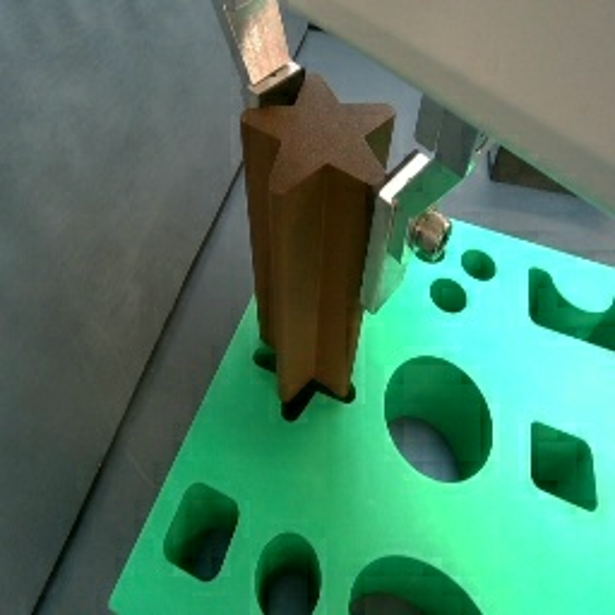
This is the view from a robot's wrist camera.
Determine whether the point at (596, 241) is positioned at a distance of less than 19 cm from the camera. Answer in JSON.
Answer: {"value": false}
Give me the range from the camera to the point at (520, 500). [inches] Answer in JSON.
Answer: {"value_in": 6.4}
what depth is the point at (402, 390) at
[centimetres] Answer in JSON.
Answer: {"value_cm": 21.4}
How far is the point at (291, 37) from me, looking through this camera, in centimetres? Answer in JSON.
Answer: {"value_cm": 50.2}
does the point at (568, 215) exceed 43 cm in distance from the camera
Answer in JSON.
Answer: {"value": false}
